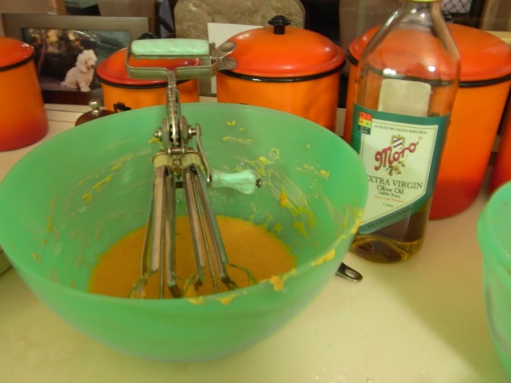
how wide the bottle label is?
82 millimeters
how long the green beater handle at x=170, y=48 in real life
87 millimeters
